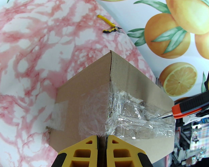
depth margin the point at (190, 117) over the knife located at (187, 106): 23.1 cm
sensor-to-point at (185, 94) distance: 65.8 cm
the point at (118, 36) observed depth: 46.7 cm
the point at (125, 74) range from camera: 12.1 cm
the point at (185, 94) to the knife located at (187, 106) dist: 75.0 cm
depth to the point at (120, 44): 45.9 cm
the point at (151, 3) depth: 39.8 cm
